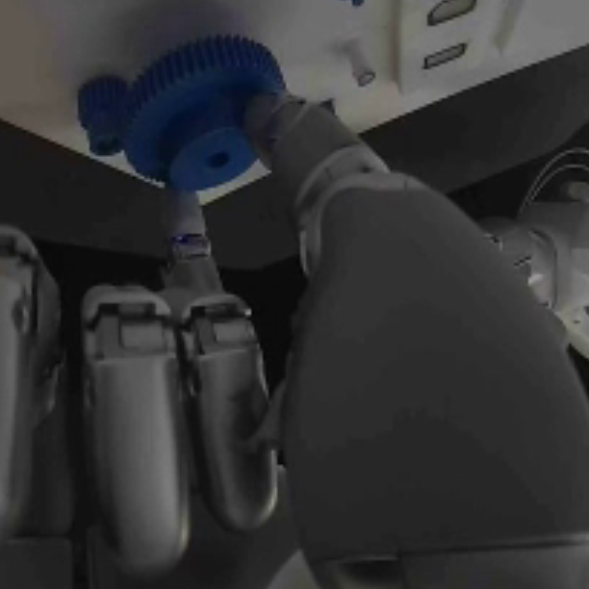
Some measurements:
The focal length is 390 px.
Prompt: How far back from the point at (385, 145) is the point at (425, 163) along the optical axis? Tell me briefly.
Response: It's 84 mm deeper.

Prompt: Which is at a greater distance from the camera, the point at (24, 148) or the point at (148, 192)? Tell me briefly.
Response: The point at (148, 192) lies farther out.

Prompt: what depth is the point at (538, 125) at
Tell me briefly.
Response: The camera is 389 mm from the point at (538, 125).

